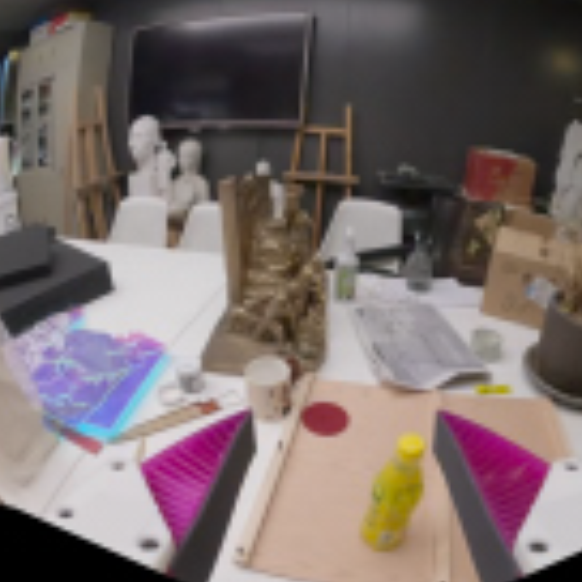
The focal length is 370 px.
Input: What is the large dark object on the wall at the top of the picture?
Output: It is a large flat screen, like a television.
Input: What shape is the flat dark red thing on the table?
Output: Round, like a disc
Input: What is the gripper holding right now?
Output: Nothing
Input: How far is the point at pixel column 280, row 254 from the red round coaster at pixel column 327, row 421? Use centimetres.
Output: 42.1
Input: Which would the camera see as farther away: the red round coaster at pixel column 327, row 421 or the small yellow bottle at pixel column 395, row 489?
Output: red round coaster
